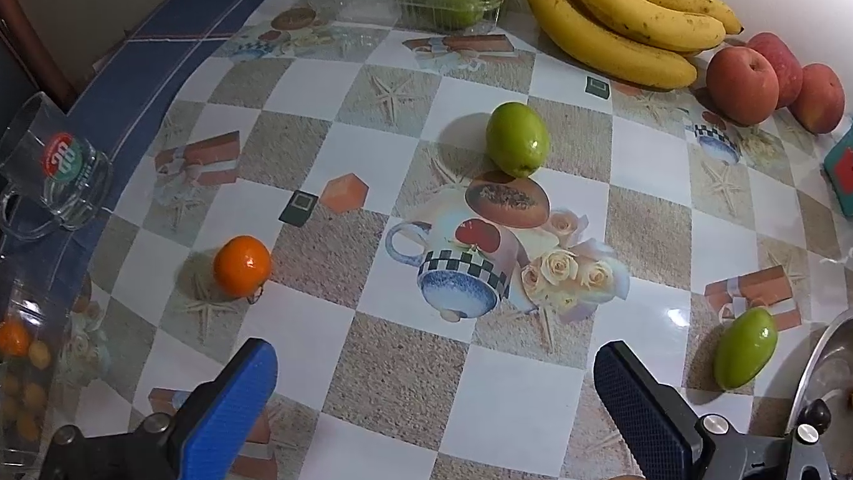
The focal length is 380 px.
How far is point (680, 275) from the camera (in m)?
0.209
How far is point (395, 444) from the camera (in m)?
0.179
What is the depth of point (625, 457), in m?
0.167
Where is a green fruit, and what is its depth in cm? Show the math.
Location: (517, 134)
Edge pixels: (492, 114), (542, 164)
Apparent size = sqrt((542 - 492)^2 + (164 - 114)^2) = 71 px
Actual size ≈ 4.3 cm
Distance = focal length * actual size / apparent size = 380 * 4.3 / 71 = 23.0 cm
